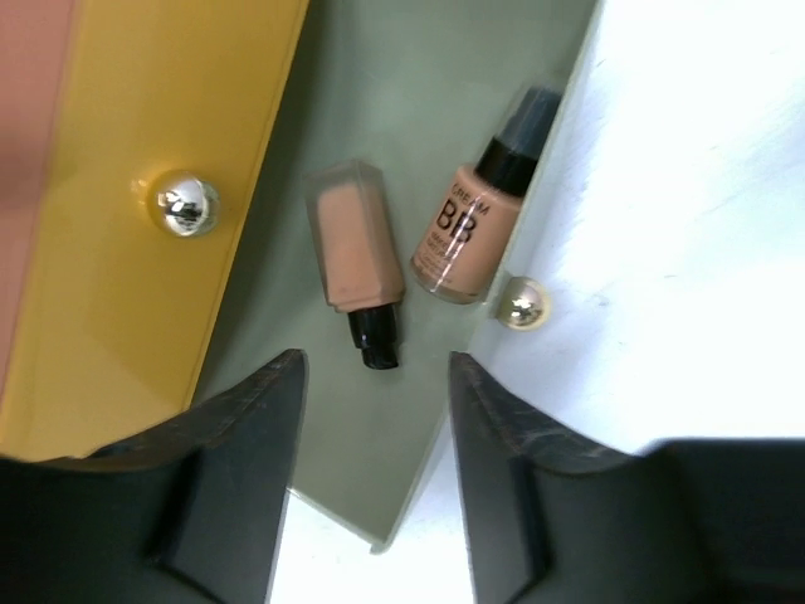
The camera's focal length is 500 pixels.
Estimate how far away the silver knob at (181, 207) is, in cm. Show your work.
Actual size ≈ 2.0 cm
Opposite edges: (169, 232), (196, 178)
Size in the image = √((196 - 169)² + (232 - 178)²) = 60 px
Depth = focal length · actual size / size in the image = 500 · 2.0 / 60 = 16.7 cm
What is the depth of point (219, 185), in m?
0.181
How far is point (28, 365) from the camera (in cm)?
15.0
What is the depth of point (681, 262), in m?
0.222
